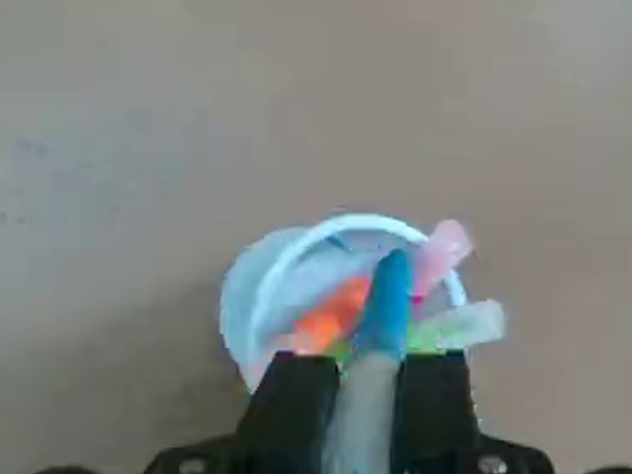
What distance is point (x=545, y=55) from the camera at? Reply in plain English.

The camera is 0.404 metres from point (x=545, y=55).

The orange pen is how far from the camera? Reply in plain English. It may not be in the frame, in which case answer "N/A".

0.283 metres, roughly.

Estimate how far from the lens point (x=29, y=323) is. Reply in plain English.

Depth: 0.327 metres.

